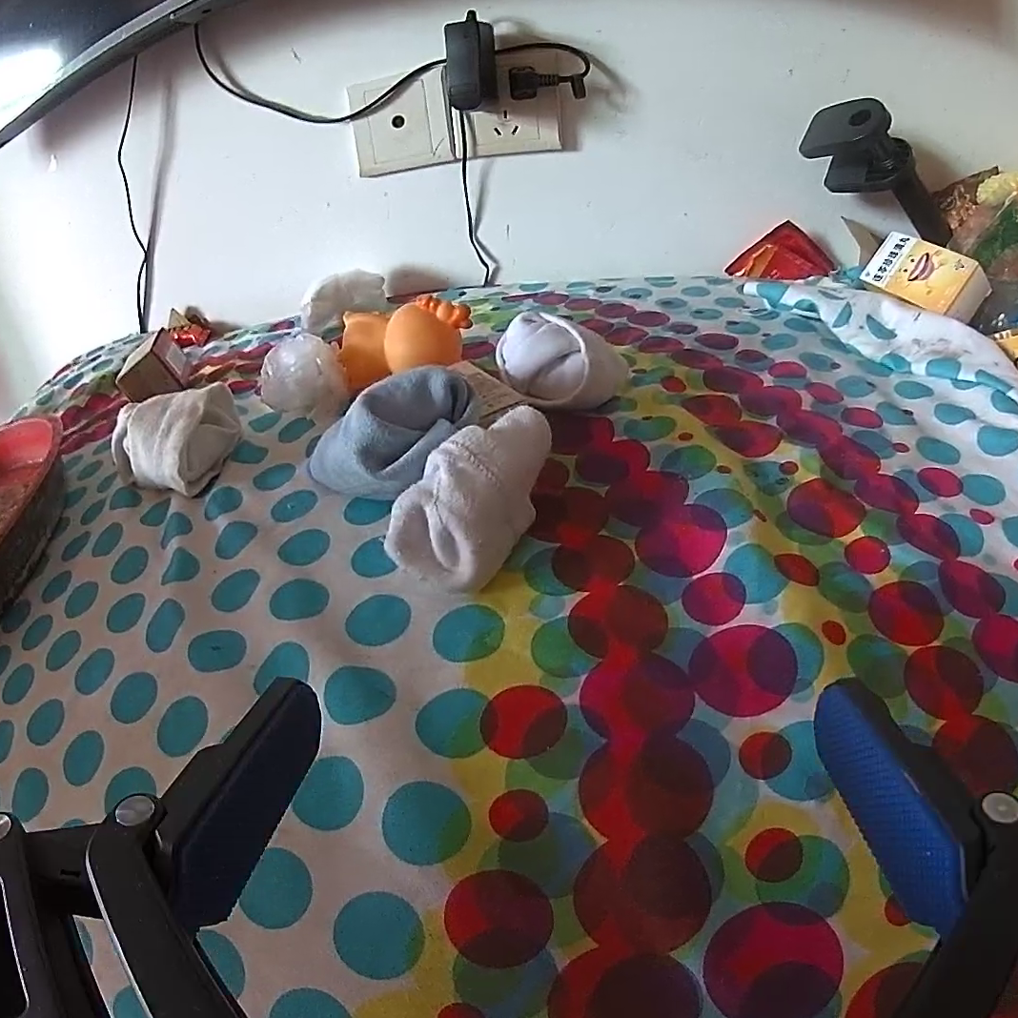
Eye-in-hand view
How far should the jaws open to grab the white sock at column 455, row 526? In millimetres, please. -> ~44 mm.
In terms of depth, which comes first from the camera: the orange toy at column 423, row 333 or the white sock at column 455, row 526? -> The white sock.
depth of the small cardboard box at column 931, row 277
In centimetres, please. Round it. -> ~32 cm.
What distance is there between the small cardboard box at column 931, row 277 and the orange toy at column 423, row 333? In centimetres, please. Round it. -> ~33 cm.
